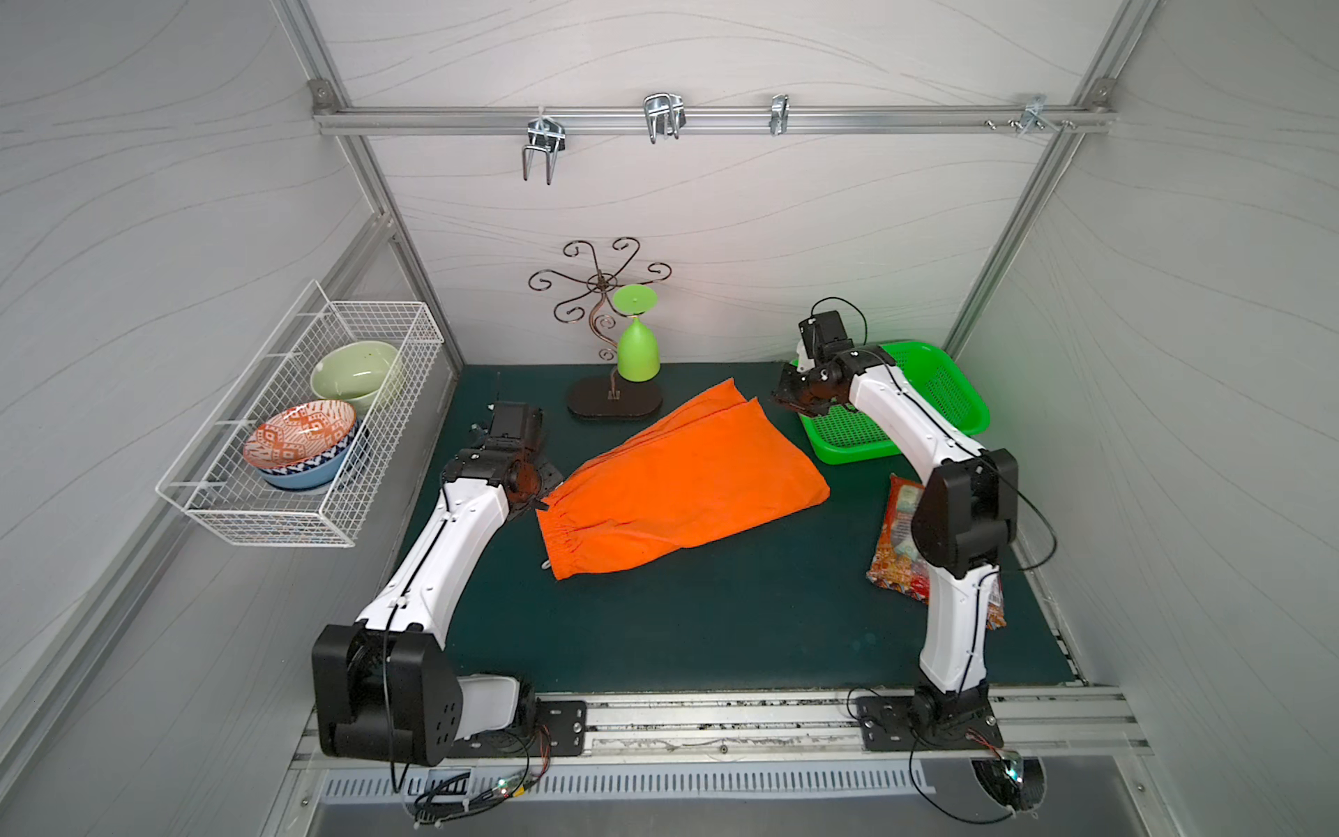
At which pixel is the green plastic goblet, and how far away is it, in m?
(639, 359), 0.940 m
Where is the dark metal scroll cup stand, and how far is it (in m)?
(614, 397), 1.150 m
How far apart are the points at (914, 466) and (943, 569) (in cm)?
11.6
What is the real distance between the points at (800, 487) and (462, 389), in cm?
80.0
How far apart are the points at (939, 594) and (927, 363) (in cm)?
67.0
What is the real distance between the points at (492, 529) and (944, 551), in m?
0.487
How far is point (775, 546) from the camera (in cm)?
93.7
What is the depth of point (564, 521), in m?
0.926
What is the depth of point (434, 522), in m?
0.511
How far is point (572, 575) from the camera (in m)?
0.886
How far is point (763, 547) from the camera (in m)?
0.948
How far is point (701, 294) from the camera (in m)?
1.123
